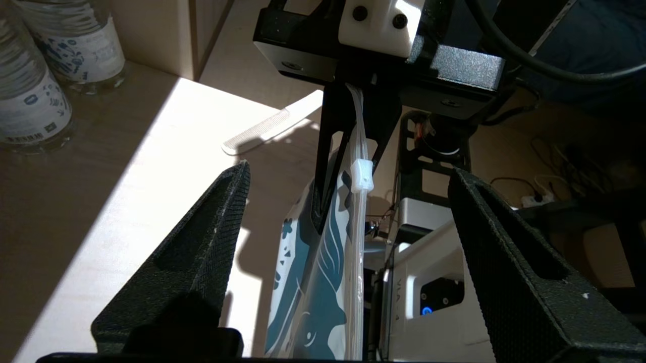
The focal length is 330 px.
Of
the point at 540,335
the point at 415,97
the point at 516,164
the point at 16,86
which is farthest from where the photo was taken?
the point at 516,164

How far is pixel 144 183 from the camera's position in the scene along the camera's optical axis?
33.0cm

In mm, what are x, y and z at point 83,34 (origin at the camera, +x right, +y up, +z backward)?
(-222, 139, -295)

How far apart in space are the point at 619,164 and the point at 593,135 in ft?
0.663

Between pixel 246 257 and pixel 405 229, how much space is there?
32.2cm

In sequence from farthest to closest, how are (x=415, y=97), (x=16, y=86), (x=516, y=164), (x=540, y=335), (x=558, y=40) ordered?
1. (x=516, y=164)
2. (x=558, y=40)
3. (x=16, y=86)
4. (x=415, y=97)
5. (x=540, y=335)

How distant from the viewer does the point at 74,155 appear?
323 mm

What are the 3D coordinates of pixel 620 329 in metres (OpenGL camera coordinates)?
(0.057, -0.028, -0.064)

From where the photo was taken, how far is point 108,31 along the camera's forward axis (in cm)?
31.5

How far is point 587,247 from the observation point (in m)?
1.416

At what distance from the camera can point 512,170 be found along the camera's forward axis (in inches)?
67.12

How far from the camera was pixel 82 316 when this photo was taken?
26.5 centimetres

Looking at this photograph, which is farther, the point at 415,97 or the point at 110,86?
the point at 110,86

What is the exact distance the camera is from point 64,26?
284mm

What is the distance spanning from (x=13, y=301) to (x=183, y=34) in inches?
11.27

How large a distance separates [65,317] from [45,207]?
103 mm

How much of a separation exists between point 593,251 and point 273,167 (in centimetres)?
159.5

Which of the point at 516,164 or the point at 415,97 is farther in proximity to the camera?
the point at 516,164

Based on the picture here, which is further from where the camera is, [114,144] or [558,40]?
[558,40]

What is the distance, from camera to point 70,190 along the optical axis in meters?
0.307

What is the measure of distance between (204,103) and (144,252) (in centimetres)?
18.8

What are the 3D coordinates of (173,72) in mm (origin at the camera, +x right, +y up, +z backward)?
(-186, 140, -398)

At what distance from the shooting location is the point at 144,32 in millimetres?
348
